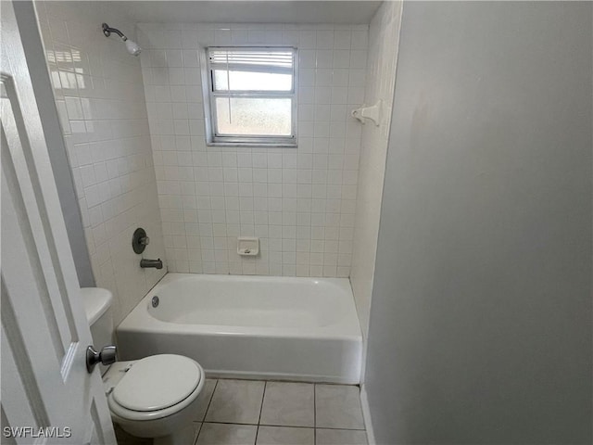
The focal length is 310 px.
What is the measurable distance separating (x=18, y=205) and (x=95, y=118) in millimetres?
1248

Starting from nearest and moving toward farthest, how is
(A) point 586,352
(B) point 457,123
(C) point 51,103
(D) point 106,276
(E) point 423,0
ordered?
(A) point 586,352 < (B) point 457,123 < (E) point 423,0 < (C) point 51,103 < (D) point 106,276

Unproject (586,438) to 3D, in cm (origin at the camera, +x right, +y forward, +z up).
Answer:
(33, 36, -25)

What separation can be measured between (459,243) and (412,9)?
2.74 feet

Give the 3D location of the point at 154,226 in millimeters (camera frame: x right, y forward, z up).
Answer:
(-996, 2197, -29)

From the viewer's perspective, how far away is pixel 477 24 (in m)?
0.62

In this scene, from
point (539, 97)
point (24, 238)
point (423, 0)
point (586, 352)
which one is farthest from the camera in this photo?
point (423, 0)

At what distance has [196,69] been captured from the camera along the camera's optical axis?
1981 millimetres

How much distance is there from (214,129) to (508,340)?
2.10 meters

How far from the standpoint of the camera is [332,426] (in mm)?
1587

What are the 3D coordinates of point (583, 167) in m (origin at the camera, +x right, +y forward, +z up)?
(0.33, 0.36, 0.06)

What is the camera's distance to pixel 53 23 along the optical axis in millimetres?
1277

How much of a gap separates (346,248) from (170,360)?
137cm

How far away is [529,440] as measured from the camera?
45cm

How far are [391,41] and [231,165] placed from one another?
4.14ft

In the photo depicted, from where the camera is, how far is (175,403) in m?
1.24

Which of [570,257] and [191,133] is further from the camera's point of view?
[191,133]

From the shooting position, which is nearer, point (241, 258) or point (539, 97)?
point (539, 97)

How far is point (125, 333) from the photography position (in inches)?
70.2

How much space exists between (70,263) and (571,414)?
909mm

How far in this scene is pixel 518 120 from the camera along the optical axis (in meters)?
0.49

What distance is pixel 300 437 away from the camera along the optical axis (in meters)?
1.53
